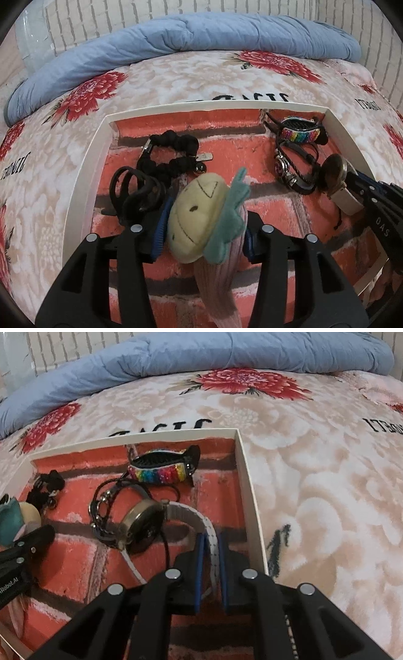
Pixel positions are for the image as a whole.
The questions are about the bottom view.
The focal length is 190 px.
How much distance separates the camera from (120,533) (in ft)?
0.346

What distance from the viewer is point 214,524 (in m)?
0.149

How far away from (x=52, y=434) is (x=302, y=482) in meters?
0.496

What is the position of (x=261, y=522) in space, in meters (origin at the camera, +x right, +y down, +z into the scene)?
(0.050, 0.022, 0.149)

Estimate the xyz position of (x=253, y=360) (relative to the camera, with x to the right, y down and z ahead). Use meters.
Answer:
(0.148, -0.395, 0.427)

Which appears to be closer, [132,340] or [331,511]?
[331,511]

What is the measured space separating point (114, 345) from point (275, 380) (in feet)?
1.717

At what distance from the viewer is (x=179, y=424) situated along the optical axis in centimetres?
25.3

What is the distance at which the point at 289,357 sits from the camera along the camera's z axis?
1.336 feet

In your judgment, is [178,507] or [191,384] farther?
[191,384]

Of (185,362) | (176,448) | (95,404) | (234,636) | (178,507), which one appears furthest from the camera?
(185,362)

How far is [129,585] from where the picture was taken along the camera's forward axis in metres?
0.119

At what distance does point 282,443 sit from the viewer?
201 mm

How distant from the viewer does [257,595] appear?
0.203 ft

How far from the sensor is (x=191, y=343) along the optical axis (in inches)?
16.10

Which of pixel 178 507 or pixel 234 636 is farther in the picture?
pixel 178 507

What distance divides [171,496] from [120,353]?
0.529 meters

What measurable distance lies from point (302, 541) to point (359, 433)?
24.1cm

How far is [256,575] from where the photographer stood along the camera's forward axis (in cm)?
7.4

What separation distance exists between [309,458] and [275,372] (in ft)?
1.418

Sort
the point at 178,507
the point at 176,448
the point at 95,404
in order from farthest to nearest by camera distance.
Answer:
the point at 95,404
the point at 176,448
the point at 178,507

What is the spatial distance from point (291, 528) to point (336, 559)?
4.8cm

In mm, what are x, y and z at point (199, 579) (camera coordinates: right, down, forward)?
(-1, 36, 76)
